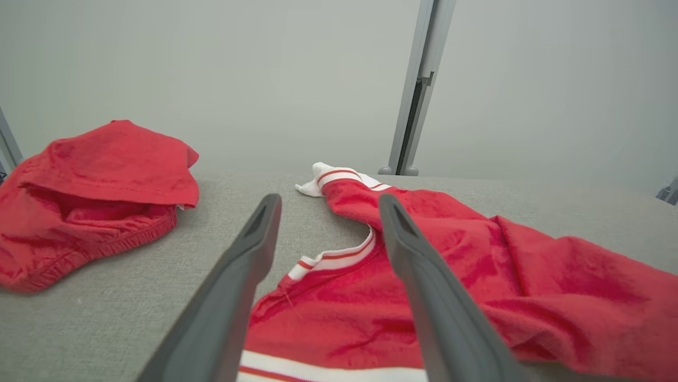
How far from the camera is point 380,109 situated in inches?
25.79

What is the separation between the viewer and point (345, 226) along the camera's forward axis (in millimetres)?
288

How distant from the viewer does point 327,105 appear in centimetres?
63.8

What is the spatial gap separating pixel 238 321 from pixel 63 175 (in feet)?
0.792

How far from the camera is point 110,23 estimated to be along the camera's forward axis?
0.506m

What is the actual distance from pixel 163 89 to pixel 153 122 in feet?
0.288

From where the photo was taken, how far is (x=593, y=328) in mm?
146

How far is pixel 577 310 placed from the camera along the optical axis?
0.152m

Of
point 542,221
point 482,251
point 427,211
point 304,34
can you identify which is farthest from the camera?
point 304,34

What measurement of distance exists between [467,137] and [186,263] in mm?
728

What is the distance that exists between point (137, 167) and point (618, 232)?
1.869 ft

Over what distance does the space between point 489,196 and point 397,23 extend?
1.403 ft

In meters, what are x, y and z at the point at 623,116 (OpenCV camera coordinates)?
(0.848, -0.202, 0.723)

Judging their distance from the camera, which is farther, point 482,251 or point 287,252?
point 287,252

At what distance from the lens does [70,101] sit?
567 mm

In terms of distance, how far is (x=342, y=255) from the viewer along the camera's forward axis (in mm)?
215

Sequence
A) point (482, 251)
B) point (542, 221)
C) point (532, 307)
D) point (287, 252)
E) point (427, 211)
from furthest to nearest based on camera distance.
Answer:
point (542, 221)
point (427, 211)
point (287, 252)
point (482, 251)
point (532, 307)

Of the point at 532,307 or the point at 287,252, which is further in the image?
the point at 287,252

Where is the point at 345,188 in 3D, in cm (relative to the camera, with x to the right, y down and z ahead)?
(0.9, 0.4, 29.0)

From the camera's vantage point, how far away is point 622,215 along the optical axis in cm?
37.0

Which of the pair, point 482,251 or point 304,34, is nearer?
point 482,251

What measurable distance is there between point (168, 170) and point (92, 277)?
4.33 inches

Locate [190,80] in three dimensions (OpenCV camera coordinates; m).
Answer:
(-0.332, -0.235, 0.579)
